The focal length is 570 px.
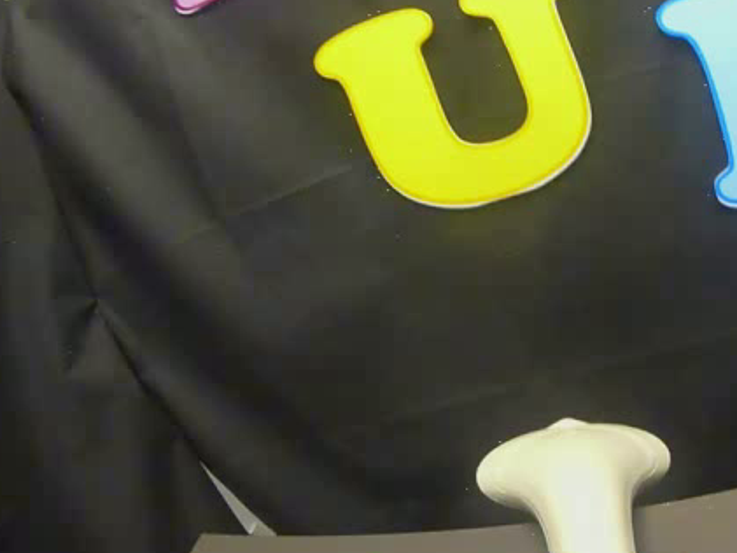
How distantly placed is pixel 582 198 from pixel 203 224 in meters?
0.45

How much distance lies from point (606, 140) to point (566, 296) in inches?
8.51

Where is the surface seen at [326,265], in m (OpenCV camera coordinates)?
(-0.051, -0.016, 0.690)

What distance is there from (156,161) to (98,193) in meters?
0.10

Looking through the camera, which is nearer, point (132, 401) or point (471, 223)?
point (471, 223)

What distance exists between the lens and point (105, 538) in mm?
627

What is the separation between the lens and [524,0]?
1.823 feet

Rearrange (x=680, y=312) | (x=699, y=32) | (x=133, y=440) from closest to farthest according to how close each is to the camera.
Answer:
1. (x=699, y=32)
2. (x=680, y=312)
3. (x=133, y=440)

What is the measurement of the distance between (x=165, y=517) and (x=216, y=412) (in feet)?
0.62

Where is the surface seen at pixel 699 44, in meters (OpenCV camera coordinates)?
(0.339, -0.311, 0.511)

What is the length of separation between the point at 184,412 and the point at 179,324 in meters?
0.14

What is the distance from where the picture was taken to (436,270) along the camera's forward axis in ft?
2.20

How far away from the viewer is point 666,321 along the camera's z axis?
62.4 centimetres

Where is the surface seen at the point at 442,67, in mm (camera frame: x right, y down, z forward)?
(69, -271, 605)

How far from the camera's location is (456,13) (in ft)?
1.91

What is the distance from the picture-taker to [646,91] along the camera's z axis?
0.55 meters

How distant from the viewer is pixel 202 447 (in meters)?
0.79

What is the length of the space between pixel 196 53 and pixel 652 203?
0.58m

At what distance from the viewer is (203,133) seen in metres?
0.66

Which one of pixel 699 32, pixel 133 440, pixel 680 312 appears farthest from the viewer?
pixel 133 440

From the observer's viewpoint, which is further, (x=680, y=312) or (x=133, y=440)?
(x=133, y=440)

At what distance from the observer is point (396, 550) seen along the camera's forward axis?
312 millimetres
